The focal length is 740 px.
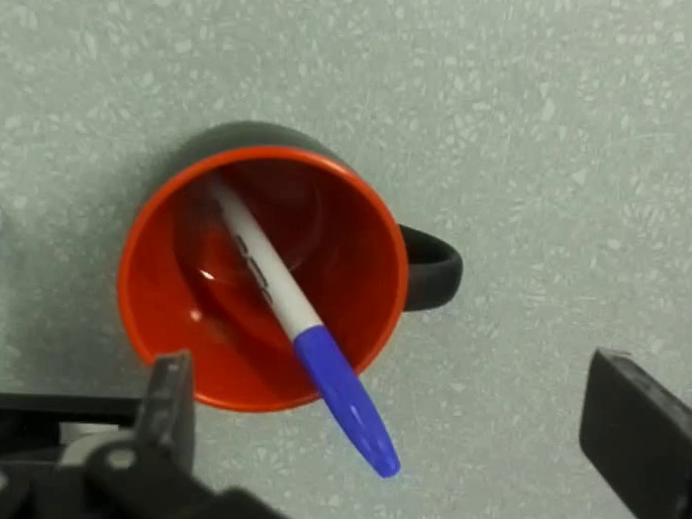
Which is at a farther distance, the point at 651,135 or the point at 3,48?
the point at 651,135

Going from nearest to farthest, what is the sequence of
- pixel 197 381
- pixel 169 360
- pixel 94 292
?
pixel 169 360 < pixel 197 381 < pixel 94 292

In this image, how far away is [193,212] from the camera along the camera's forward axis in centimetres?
29.2

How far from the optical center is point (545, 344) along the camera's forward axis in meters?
0.351

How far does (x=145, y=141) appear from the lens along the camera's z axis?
0.938 ft

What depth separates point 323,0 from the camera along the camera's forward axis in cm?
28.0

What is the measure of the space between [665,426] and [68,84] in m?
0.231

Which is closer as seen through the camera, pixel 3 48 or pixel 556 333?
pixel 3 48

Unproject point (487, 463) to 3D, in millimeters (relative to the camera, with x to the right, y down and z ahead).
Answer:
(68, 100, 371)

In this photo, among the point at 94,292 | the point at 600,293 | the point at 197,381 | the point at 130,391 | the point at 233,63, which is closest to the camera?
the point at 197,381

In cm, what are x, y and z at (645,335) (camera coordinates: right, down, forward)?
(13.4, 3.5, 35.8)

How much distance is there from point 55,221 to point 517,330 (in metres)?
0.208

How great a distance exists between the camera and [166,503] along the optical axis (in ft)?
0.322

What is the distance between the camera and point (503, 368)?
35.2 centimetres

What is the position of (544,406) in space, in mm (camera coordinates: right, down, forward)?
(92, 70, 364)

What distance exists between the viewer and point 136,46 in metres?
0.273

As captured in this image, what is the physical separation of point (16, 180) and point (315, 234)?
0.399 ft

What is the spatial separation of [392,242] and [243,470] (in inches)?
6.86

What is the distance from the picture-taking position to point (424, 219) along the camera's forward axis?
12.56 inches

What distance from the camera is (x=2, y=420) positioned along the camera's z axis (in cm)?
29.3

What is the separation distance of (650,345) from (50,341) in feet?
0.889

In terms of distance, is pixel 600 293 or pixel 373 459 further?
pixel 600 293

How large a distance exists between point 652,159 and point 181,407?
0.257 m
